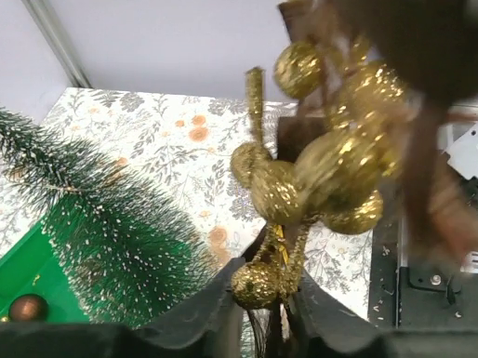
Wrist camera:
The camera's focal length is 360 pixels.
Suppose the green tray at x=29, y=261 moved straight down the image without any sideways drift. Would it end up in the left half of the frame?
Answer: Yes
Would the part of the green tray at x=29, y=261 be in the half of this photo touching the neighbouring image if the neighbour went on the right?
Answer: No
